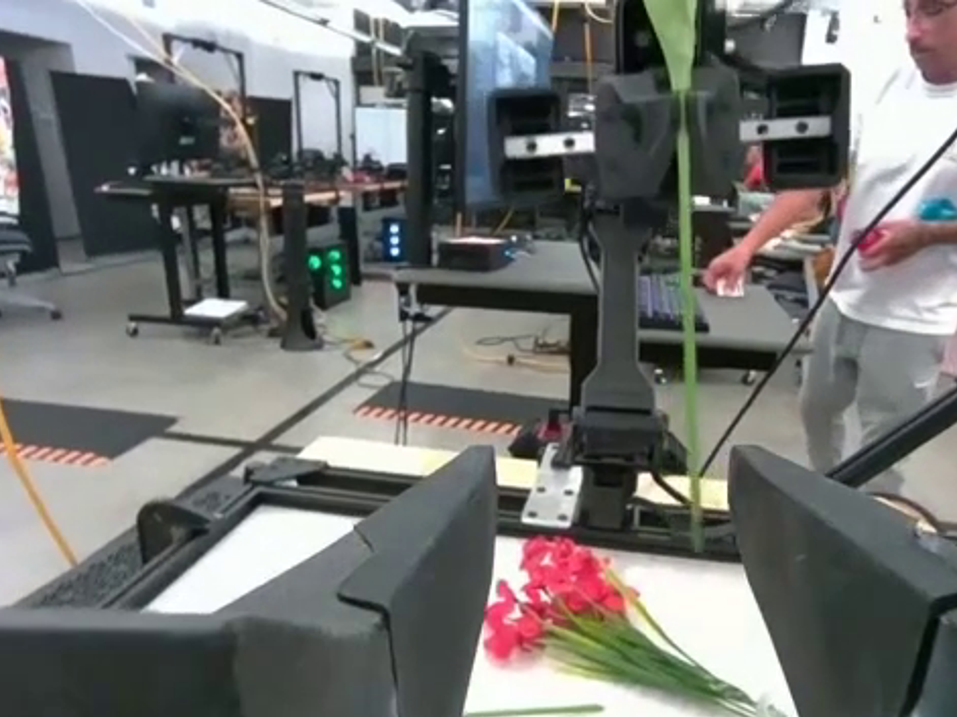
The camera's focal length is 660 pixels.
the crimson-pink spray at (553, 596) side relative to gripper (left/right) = Left.
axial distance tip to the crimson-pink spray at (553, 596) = 336 millimetres.
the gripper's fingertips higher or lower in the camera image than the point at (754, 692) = Higher.
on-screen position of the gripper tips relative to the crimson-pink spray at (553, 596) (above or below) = Above.
